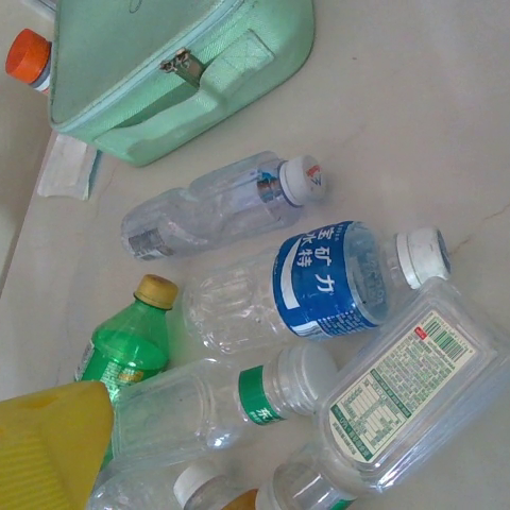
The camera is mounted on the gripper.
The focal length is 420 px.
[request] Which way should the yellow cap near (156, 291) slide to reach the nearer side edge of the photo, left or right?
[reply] left
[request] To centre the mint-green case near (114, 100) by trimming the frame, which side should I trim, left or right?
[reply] right
